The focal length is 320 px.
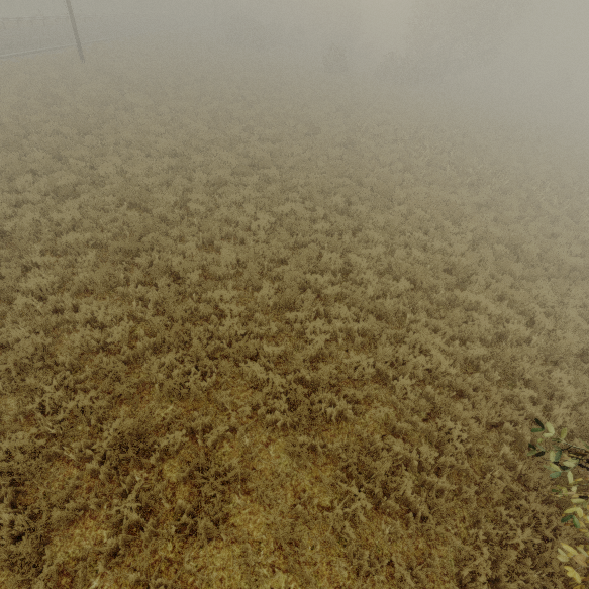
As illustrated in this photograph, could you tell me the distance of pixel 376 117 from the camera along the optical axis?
76.0 ft

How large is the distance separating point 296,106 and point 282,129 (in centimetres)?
654

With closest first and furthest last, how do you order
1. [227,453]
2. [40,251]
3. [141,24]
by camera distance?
[227,453] → [40,251] → [141,24]

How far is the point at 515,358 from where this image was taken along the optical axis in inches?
279

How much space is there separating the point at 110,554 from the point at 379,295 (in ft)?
24.8

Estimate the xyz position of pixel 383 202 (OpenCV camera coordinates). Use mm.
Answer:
(3515, -3617, 12791)

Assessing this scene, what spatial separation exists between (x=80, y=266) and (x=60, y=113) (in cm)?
1205

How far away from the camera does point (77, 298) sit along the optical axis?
7756 millimetres

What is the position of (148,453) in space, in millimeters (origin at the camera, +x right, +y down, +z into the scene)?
(-2445, 2654, 5376)

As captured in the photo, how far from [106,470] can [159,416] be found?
3.74ft

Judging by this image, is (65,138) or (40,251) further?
(65,138)

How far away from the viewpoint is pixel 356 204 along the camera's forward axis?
11.9 metres

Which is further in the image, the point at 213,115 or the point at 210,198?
the point at 213,115

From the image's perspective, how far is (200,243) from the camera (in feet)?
31.9

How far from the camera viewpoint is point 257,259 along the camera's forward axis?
8.95 meters

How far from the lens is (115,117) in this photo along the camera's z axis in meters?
17.4

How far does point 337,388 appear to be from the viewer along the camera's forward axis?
643 cm

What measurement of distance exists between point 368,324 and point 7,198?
11.3 metres

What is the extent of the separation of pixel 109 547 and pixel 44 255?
759 cm

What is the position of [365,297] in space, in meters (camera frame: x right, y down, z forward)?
(1.86, 0.09, 8.46)

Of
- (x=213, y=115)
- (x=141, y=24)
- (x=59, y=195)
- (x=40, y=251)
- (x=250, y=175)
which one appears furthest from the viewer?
(x=141, y=24)

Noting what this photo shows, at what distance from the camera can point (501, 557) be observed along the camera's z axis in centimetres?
461
